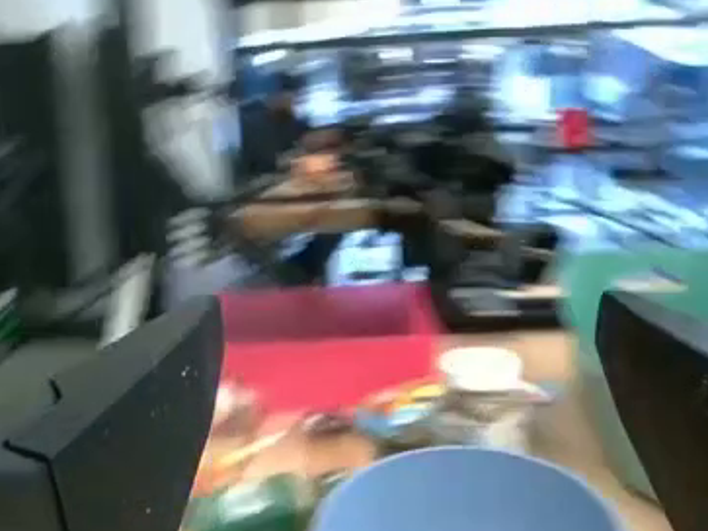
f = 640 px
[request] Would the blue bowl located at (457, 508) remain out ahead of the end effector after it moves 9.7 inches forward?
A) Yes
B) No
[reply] B
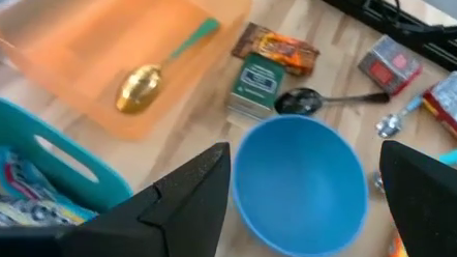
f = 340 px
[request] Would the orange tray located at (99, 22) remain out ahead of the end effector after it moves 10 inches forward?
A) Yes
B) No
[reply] A
